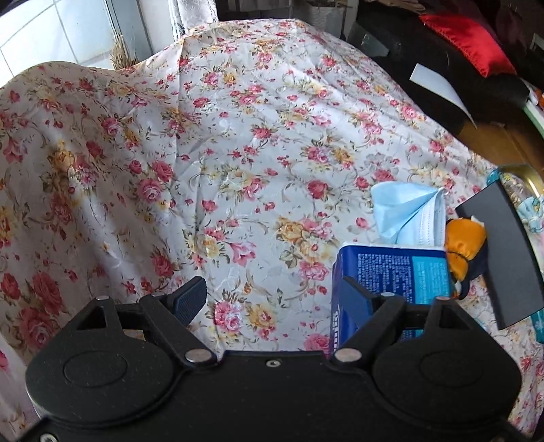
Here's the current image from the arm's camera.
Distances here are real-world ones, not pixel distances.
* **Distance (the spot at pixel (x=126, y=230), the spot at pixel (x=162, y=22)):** 103.0cm
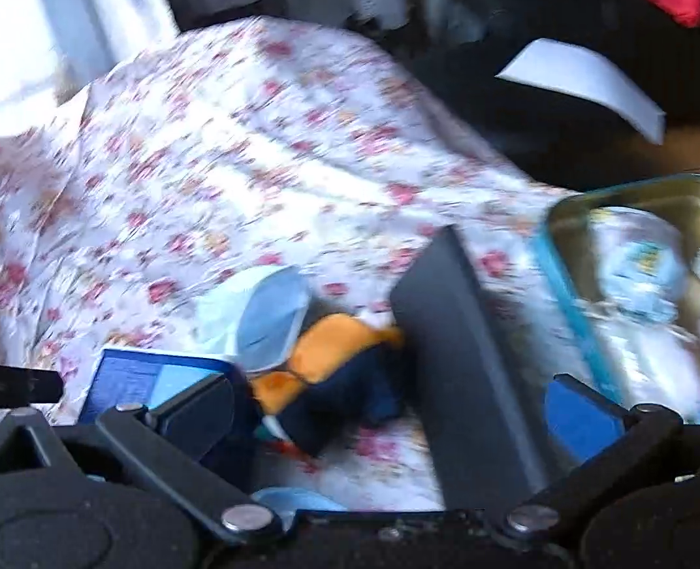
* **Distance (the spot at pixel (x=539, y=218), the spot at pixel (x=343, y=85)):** 27.3cm
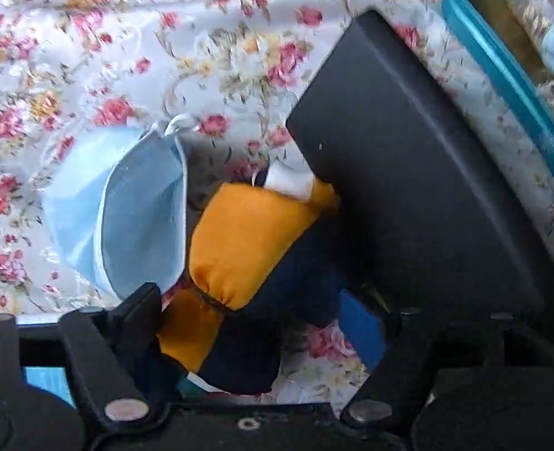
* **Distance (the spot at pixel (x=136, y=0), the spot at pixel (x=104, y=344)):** 21.2cm
